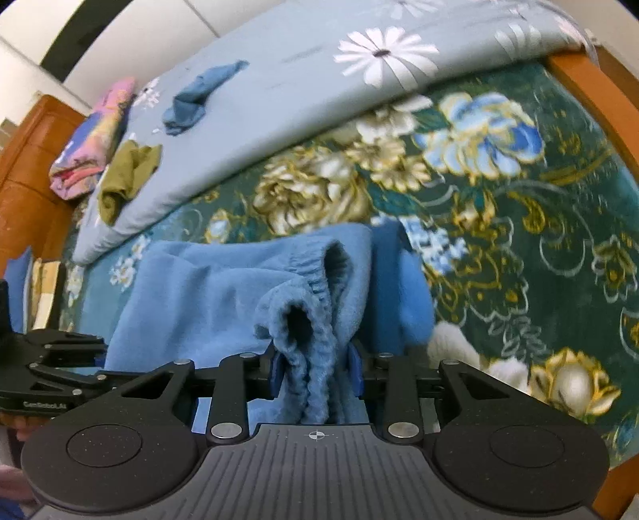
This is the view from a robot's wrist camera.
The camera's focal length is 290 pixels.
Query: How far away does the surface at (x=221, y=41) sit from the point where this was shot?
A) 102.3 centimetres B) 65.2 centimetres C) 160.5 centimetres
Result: A)
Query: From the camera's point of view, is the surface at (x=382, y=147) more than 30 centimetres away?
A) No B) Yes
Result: B)
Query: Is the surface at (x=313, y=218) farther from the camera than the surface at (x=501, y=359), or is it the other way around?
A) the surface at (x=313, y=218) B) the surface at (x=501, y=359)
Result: A)
